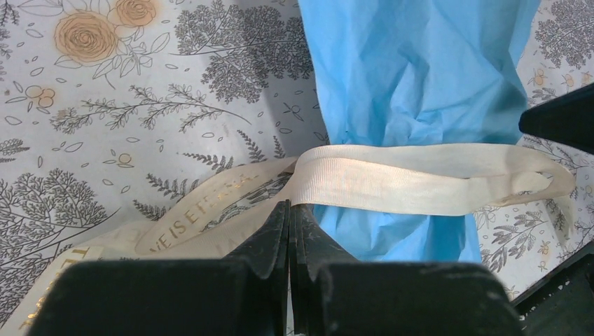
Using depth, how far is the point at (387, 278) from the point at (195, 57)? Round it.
24 centimeters
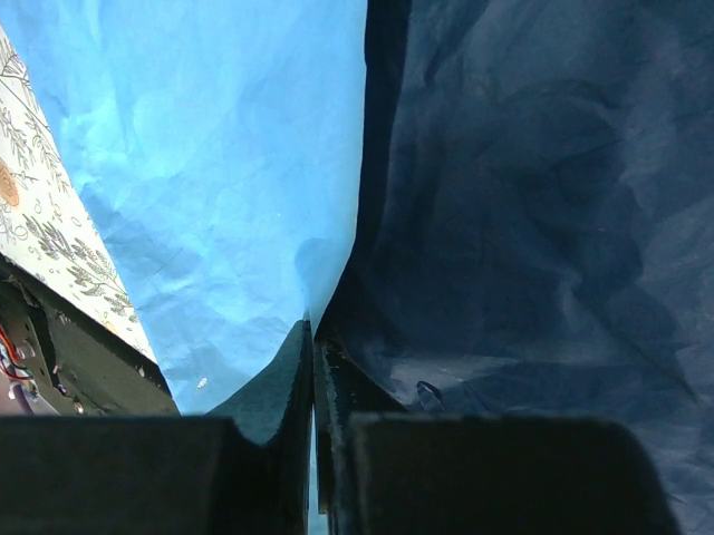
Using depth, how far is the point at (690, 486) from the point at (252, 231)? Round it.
12 centimeters
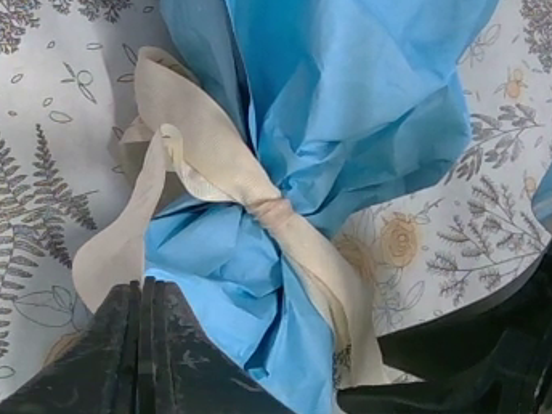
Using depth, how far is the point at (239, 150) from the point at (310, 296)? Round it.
7 centimeters
